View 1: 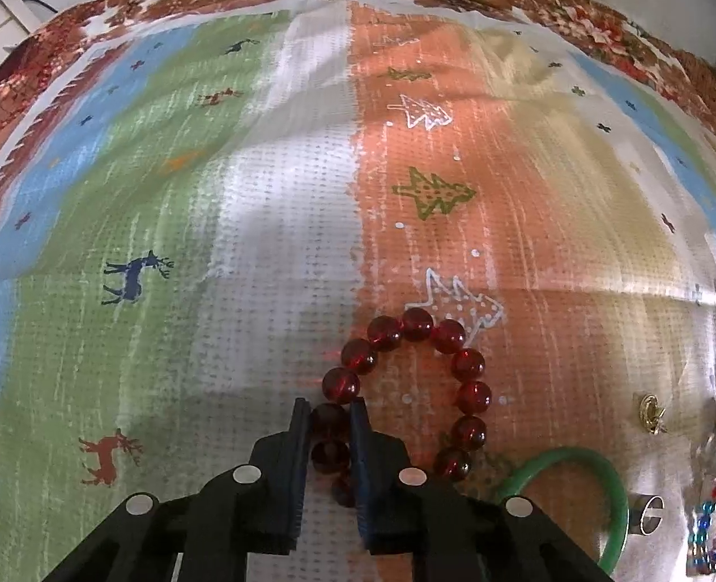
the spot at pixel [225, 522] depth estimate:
5.5 cm
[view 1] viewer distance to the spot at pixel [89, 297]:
12.9 cm
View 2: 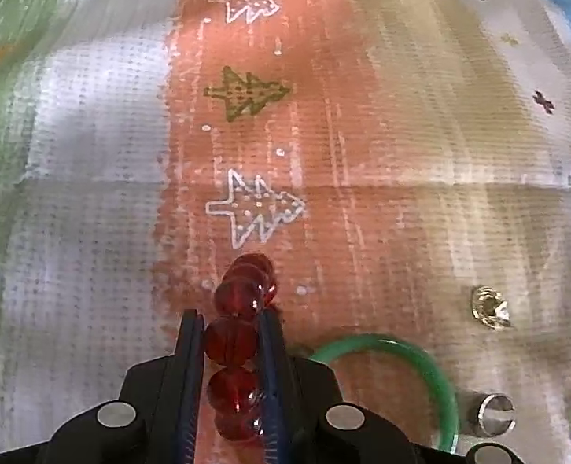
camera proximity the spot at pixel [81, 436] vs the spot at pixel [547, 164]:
the spot at pixel [81, 436]
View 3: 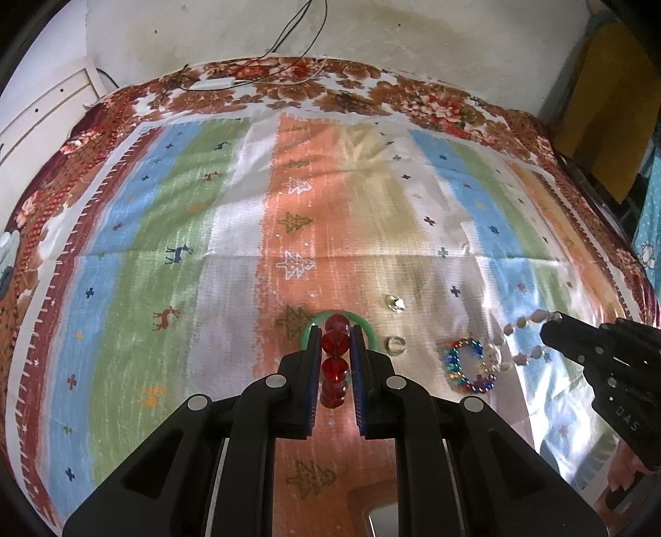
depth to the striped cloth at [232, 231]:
29.1 cm
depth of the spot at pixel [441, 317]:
26.8 cm
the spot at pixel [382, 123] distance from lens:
53.9 cm
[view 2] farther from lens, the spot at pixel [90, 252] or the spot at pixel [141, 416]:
the spot at pixel [90, 252]
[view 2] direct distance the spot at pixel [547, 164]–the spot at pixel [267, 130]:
16.4 cm
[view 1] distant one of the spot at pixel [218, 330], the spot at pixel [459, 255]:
the spot at pixel [459, 255]
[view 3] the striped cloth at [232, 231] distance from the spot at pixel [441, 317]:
26.7 cm
